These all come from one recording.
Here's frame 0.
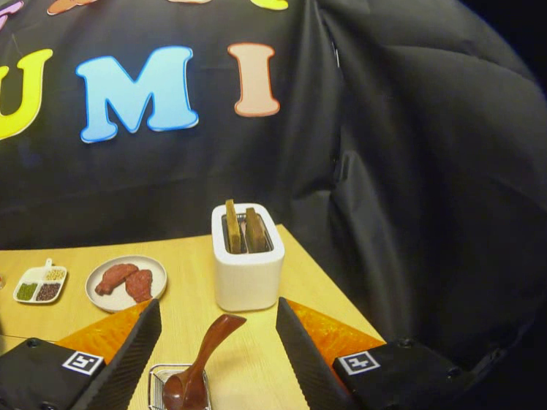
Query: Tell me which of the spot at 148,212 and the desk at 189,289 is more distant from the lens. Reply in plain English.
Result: Between the spot at 148,212 and the desk at 189,289, the greater distance from the camera belongs to the spot at 148,212.
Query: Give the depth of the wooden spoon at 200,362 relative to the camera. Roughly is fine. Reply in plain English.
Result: In this image, the depth of the wooden spoon at 200,362 is roughly 21 centimetres.
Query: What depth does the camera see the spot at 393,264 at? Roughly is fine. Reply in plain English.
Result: The distance between the camera and the spot at 393,264 comes out to 75 centimetres.
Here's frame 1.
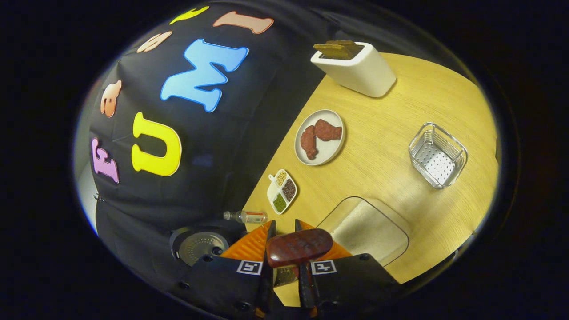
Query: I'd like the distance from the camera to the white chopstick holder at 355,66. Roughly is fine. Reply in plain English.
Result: The white chopstick holder at 355,66 is at a depth of 20 centimetres.
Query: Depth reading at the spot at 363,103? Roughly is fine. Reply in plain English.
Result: The estimated depth of the spot at 363,103 from the camera is 34 centimetres.
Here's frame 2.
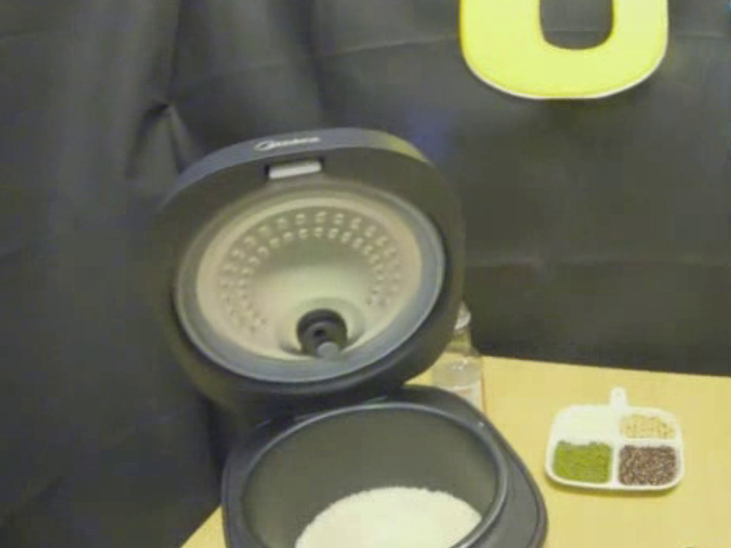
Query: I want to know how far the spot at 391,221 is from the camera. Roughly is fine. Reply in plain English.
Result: The estimated depth of the spot at 391,221 from the camera is 39 centimetres.
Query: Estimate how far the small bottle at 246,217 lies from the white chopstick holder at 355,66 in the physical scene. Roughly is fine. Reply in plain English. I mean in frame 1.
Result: A straight line from the white chopstick holder at 355,66 to the small bottle at 246,217 would be 67 centimetres long.
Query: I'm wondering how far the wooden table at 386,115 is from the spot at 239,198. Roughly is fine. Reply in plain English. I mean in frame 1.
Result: The real-world distance between the spot at 239,198 and the wooden table at 386,115 is approximately 84 centimetres.
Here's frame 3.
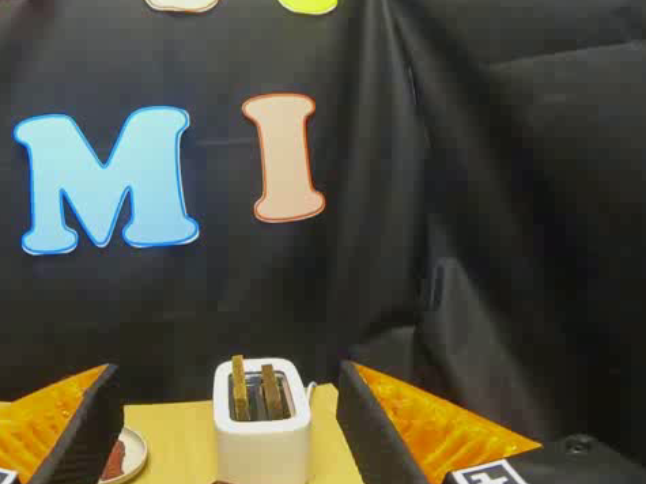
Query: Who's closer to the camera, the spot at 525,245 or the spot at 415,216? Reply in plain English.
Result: Of the spot at 415,216 and the spot at 525,245, the one nearer the lens is the spot at 525,245.
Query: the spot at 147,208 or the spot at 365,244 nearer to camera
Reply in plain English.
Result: Of the spot at 147,208 and the spot at 365,244, the lower depth value goes to the spot at 147,208.
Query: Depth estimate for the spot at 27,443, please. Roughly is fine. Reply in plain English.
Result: Seen from the camera, the spot at 27,443 lies at a depth of 8 centimetres.
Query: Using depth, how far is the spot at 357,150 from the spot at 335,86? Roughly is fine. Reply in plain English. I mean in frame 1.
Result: Straight-line distance, the spot at 357,150 to the spot at 335,86: 32 centimetres.
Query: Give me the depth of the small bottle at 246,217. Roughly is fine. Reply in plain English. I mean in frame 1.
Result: In camera coordinates, the small bottle at 246,217 has a depth of 55 centimetres.
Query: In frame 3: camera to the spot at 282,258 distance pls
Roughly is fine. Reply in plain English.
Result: The distance between the camera and the spot at 282,258 comes out to 99 centimetres.
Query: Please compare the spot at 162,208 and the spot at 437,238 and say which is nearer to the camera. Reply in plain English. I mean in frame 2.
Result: Of the spot at 162,208 and the spot at 437,238, the lower depth value goes to the spot at 162,208.
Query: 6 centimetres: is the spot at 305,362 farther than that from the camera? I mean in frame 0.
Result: Yep
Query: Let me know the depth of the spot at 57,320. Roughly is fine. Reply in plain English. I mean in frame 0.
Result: The distance between the camera and the spot at 57,320 comes out to 28 centimetres.
